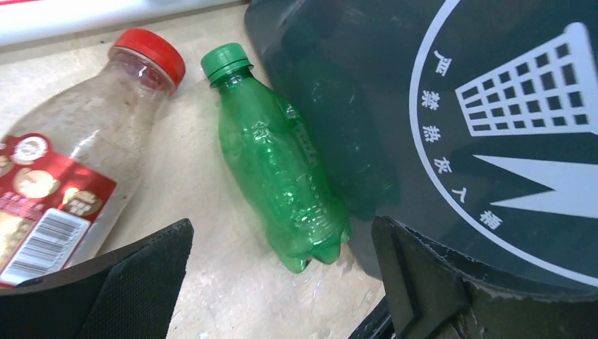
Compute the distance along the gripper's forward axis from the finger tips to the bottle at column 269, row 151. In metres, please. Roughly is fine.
0.06 metres
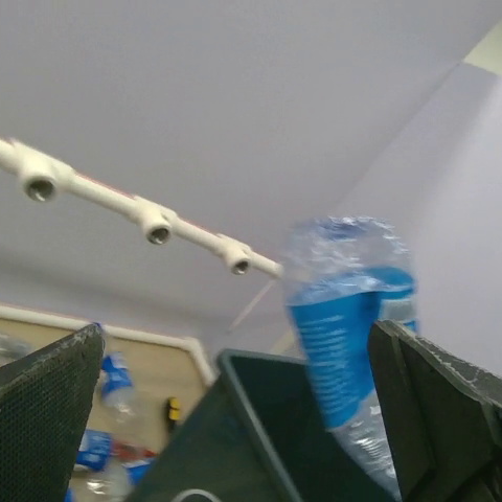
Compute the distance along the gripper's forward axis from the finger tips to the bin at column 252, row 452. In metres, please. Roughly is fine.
0.07 metres
